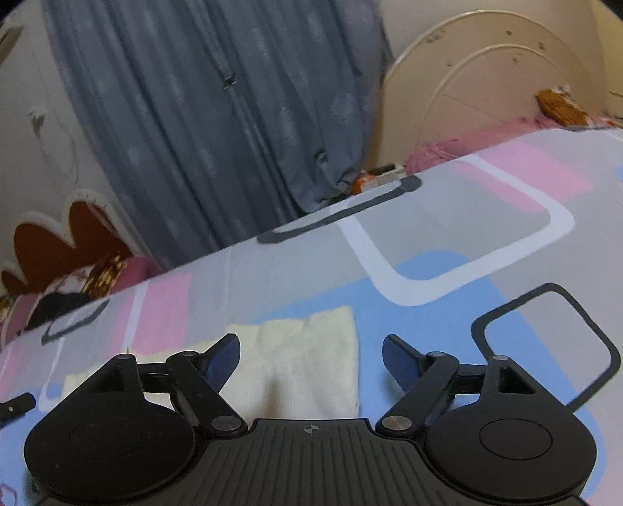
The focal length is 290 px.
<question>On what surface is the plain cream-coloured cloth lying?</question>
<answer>The cream-coloured cloth is lying on the patterned bedsheet.</answer>
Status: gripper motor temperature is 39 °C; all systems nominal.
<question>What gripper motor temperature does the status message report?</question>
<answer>39 °C</answer>
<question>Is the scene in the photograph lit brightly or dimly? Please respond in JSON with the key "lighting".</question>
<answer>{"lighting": "dim"}</answer>
<question>What's the depth of the bedsheet near column 428, row 218 in this frame in cm?</question>
<answer>The camera's distance to the bedsheet near column 428, row 218 comes out to 31.1 centimetres.</answer>
<question>Is it the case that the cream headboard near column 487, row 78 lies farther from the camera than the spot at pixel column 187, row 301? Reply YES or NO.</question>
<answer>YES</answer>
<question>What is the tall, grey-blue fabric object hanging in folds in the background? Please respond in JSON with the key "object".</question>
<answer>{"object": "curtain"}</answer>
